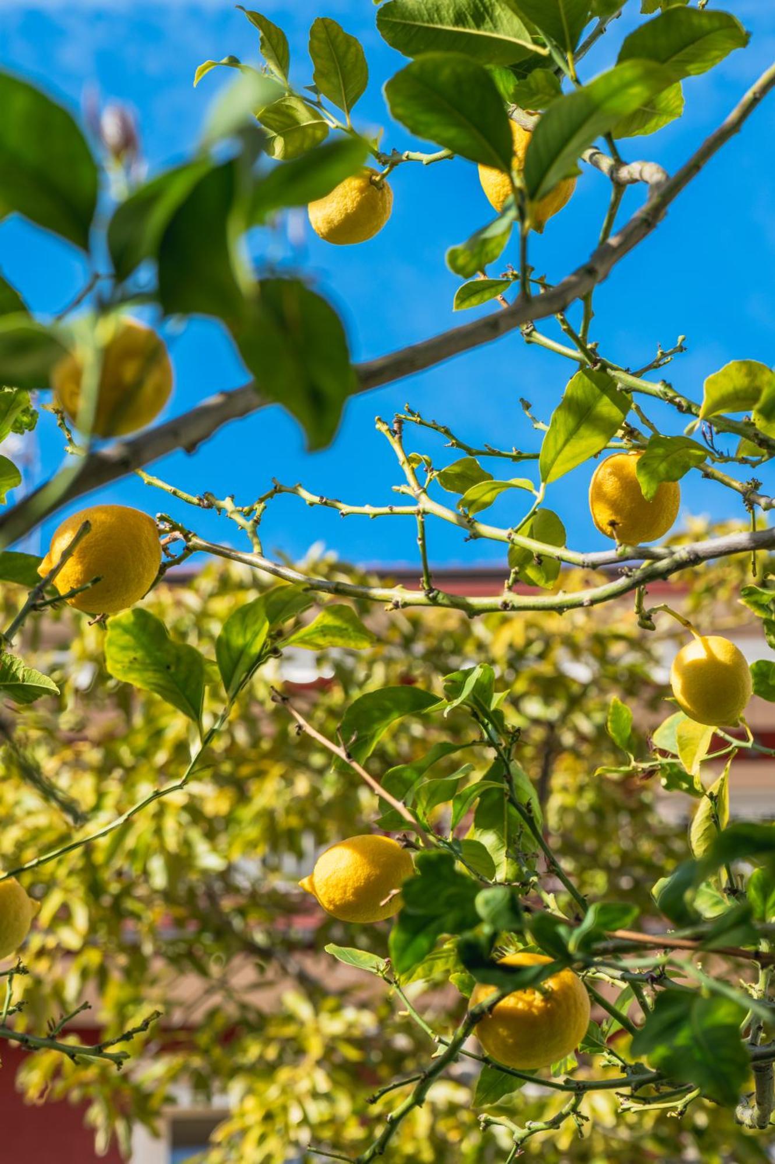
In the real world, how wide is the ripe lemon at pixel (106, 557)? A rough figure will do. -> 7 cm
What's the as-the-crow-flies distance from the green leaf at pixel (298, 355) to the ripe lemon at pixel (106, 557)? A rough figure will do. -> 49 cm
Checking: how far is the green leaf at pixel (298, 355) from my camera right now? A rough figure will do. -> 67 cm
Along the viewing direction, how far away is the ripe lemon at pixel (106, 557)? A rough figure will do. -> 113 cm
